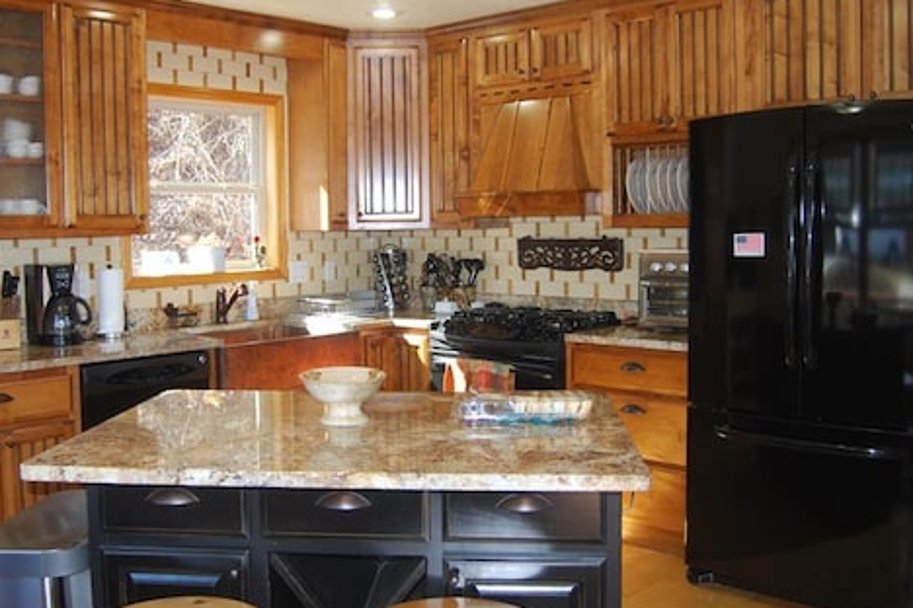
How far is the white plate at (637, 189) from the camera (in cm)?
476.6
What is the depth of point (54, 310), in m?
4.426
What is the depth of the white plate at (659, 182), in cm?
468.0
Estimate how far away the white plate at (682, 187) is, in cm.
461.3
